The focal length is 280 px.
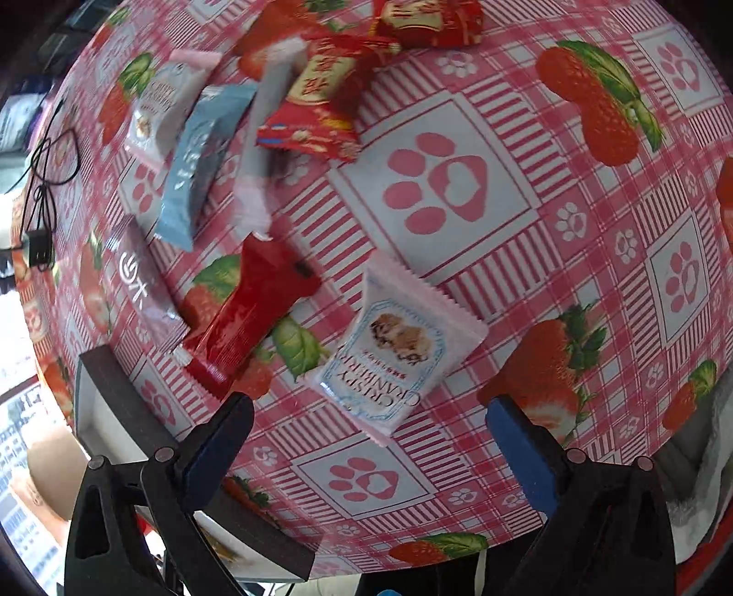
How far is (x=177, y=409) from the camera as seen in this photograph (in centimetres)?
17.9

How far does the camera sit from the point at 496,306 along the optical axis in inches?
5.11

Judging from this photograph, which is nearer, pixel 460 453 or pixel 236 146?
pixel 236 146

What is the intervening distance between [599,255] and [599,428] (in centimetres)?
11.9

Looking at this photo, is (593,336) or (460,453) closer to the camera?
(593,336)

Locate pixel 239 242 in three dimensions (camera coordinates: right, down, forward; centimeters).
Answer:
(-7.1, -3.8, 14.0)

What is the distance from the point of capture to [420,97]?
110mm

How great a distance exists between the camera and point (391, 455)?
159mm

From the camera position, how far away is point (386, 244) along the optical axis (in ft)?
0.43

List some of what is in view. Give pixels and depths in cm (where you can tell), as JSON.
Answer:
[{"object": "light blue packet", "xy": [197, 170], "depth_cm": 12.1}, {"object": "red packet", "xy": [248, 312], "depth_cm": 13.7}, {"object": "white cranberry packet", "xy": [399, 349]}]

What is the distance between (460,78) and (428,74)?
0.66 inches

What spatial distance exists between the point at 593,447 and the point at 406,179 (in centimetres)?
21.7

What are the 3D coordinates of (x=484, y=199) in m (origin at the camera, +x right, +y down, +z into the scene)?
(0.055, -0.054, 0.119)

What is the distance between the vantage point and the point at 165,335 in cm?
15.4

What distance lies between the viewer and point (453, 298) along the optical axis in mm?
132

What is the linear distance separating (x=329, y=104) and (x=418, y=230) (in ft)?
0.23

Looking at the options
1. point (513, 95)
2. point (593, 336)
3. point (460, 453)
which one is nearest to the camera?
point (513, 95)

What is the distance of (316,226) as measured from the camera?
133mm
